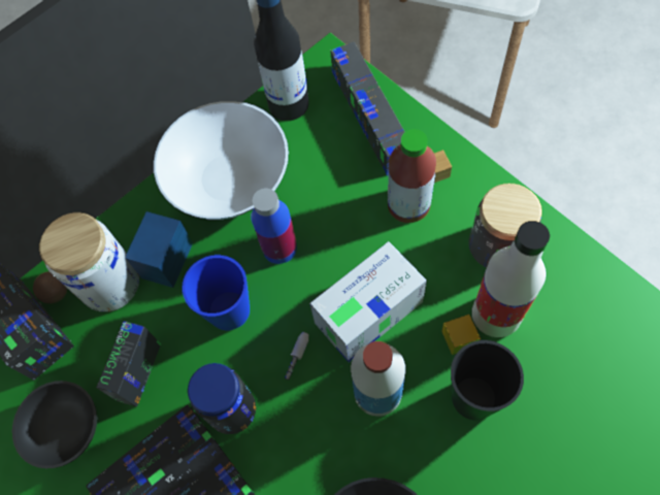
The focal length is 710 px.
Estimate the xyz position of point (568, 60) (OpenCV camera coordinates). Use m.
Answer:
(0.700, -0.550, 2.117)

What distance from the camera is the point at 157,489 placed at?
0.811 m

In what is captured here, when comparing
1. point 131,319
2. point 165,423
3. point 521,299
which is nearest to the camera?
point 521,299

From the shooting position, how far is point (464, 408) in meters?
0.784

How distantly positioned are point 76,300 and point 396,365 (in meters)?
0.455

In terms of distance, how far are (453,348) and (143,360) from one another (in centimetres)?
37.4

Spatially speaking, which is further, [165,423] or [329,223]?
[329,223]

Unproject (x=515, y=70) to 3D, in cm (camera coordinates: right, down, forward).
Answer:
(54.4, -52.1, 211.4)

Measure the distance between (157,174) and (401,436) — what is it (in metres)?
0.461

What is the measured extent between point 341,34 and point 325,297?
61.34 inches

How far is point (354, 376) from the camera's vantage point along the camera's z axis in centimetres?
75.2

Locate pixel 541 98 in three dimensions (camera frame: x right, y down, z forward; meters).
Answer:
(0.608, -0.429, 2.068)

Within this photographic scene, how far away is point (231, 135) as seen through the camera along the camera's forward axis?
1008mm

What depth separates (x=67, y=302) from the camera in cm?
93.3

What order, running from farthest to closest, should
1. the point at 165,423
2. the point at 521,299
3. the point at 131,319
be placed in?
1. the point at 131,319
2. the point at 165,423
3. the point at 521,299

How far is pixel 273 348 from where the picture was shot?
2.922 feet

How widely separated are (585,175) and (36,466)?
63.22 inches

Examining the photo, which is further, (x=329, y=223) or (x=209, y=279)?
(x=329, y=223)

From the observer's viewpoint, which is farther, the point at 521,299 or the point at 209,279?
the point at 209,279

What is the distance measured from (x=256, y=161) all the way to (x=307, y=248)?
0.153 m

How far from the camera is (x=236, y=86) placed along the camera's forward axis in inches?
56.25

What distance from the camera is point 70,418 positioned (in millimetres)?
865

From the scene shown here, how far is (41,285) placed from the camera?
90.0 centimetres
